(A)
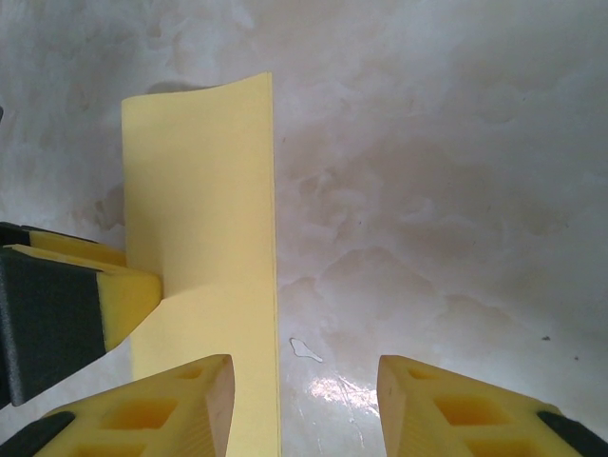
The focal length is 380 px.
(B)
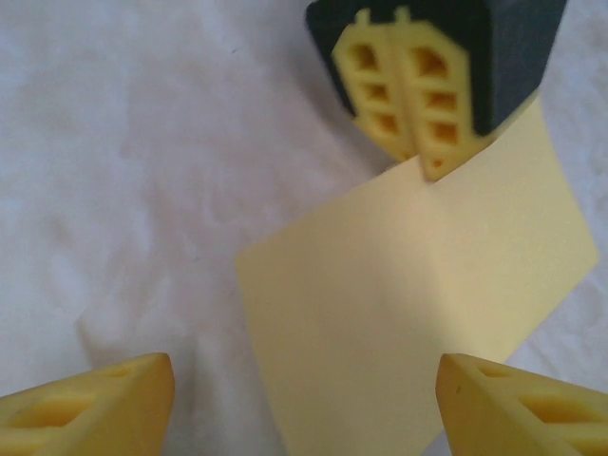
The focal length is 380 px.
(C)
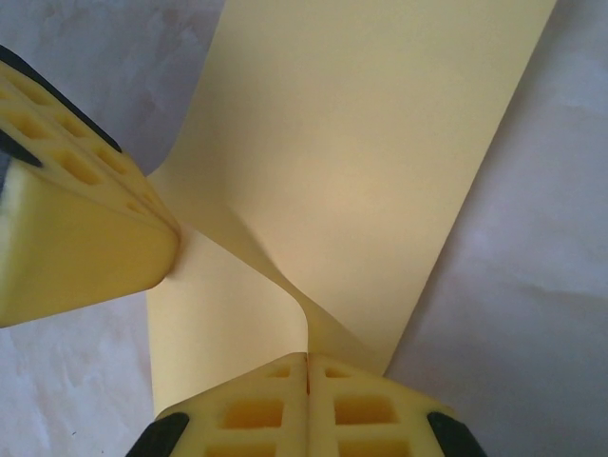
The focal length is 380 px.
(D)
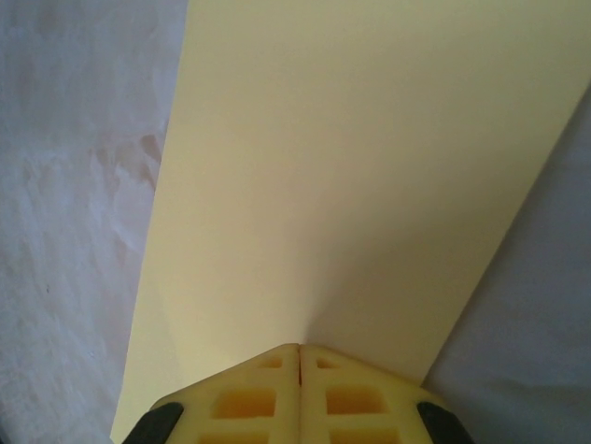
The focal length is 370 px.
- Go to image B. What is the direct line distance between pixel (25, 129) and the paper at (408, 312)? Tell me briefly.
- Straight-line distance, pixel (25, 129) to the paper at (408, 312): 14.1 cm.
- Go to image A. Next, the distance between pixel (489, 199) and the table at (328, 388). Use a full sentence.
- The segment joining pixel (489, 199) and the table at (328, 388) has a length of 9.4 cm.
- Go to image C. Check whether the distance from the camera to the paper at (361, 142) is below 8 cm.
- no
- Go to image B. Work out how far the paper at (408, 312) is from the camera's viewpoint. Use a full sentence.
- Relative to the camera, the paper at (408, 312) sits at a depth of 13.3 cm.
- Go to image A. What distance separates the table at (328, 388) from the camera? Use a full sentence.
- Judging by eye, the table at (328, 388) is 14.9 cm from the camera.
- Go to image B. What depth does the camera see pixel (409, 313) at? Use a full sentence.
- Seen from the camera, pixel (409, 313) lies at a depth of 13.4 cm.
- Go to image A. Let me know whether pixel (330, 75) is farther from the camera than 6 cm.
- yes
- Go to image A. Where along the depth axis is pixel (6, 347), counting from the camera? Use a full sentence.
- Pixel (6, 347) has a depth from the camera of 13.8 cm.
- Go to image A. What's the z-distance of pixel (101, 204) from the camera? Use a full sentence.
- The picture puts pixel (101, 204) at a depth of 24.6 cm.
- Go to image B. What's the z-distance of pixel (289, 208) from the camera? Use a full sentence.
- The camera sees pixel (289, 208) at a depth of 14.5 cm.
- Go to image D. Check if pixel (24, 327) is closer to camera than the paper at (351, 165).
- no
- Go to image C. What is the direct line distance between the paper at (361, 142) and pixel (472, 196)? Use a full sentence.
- Measured point to point, the paper at (361, 142) and pixel (472, 196) are 3.1 cm apart.
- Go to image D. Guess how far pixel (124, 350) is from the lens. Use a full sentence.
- The range from the camera to pixel (124, 350) is 16.0 cm.
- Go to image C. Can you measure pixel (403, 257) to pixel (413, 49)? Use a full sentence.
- The estimated distance from pixel (413, 49) to pixel (403, 257) is 5.4 cm.
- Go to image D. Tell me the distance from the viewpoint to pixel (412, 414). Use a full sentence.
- Pixel (412, 414) has a depth from the camera of 6.0 cm.
